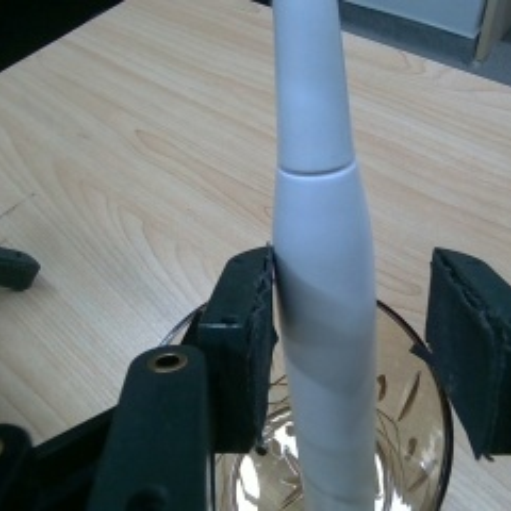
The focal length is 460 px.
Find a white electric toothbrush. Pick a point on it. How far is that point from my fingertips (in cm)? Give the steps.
Where the fingertips would meet: pixel (348, 282), depth ≈ 11.2 cm
White electric toothbrush: pixel (320, 231), depth ≈ 8.5 cm
Ahead = object depth - fingertip depth = 8.5 - 11.2 = -2.7 cm
Right of the fingertips ≈ -0.7 cm
Down from the fingertips ≈ -1.1 cm
Straight-line distance = √(ahead² + right² + down²) = √((-2.7)² + (-0.7)² + (-1.1)²) = 3.0 cm
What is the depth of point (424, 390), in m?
0.096
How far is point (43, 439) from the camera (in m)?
0.207
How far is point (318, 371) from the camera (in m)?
0.096
